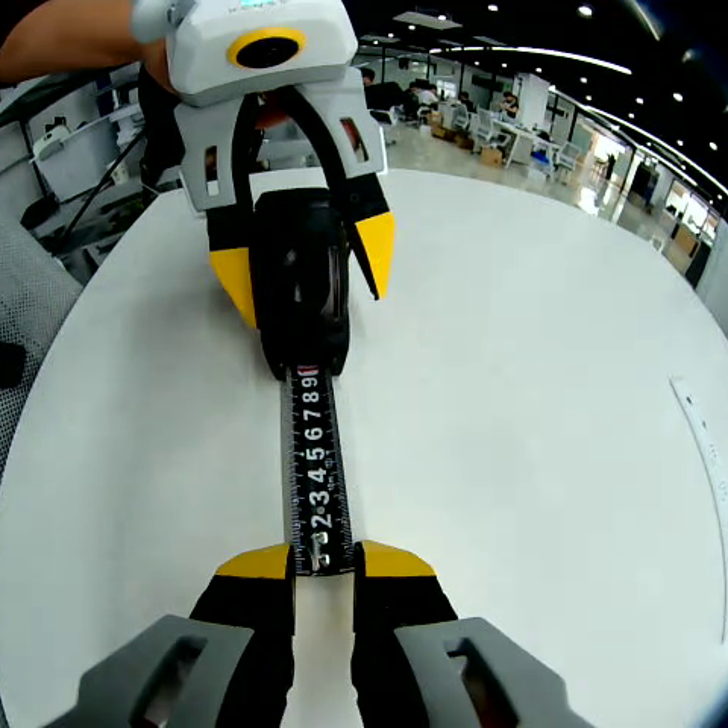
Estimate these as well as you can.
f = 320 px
Prompt: How far away does the tape measure sit from the point where this was shot?
Response: 13.3 centimeters.

Prompt: How much jaw opening does the tape measure require?
Response: 2.3 centimeters.

